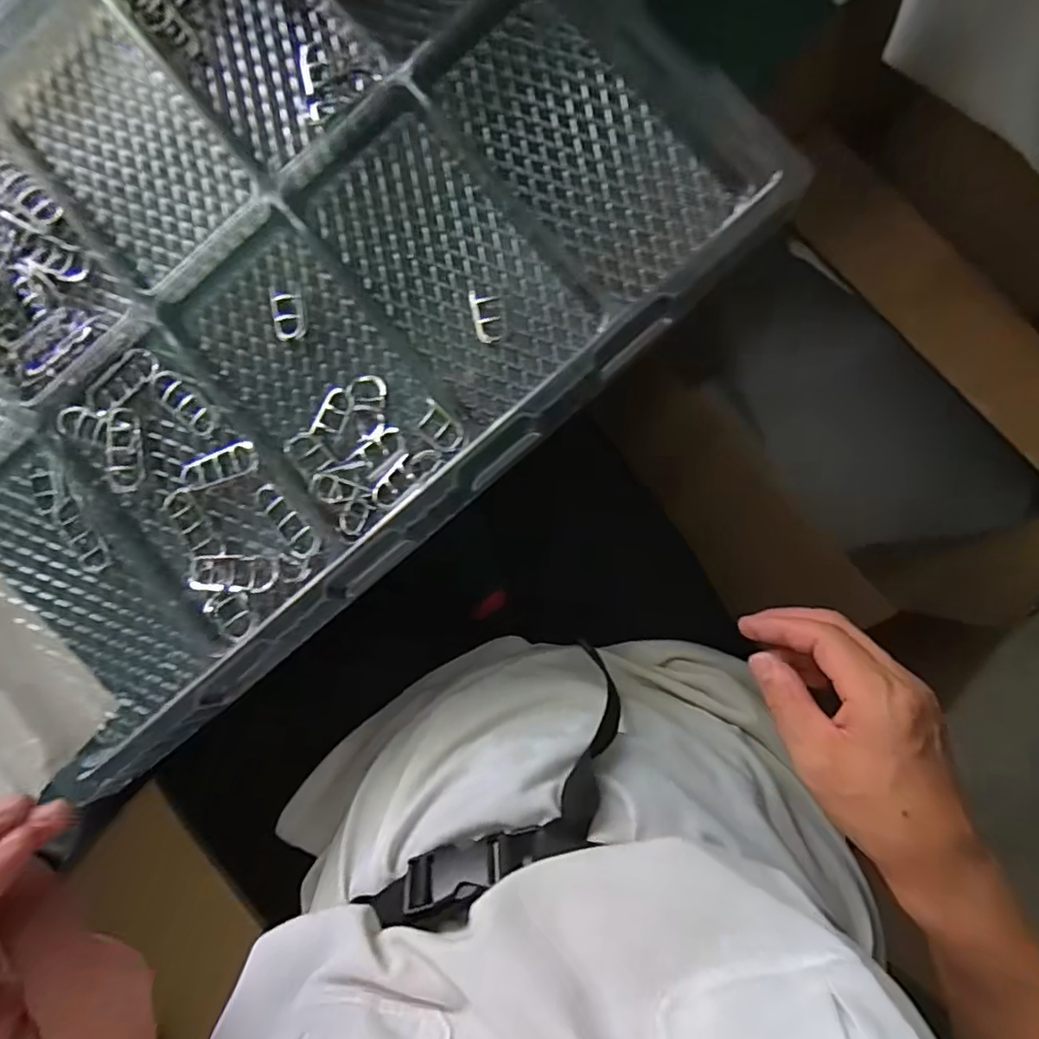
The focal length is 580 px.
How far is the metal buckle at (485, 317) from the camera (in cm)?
35.8
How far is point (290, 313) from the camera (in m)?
0.367
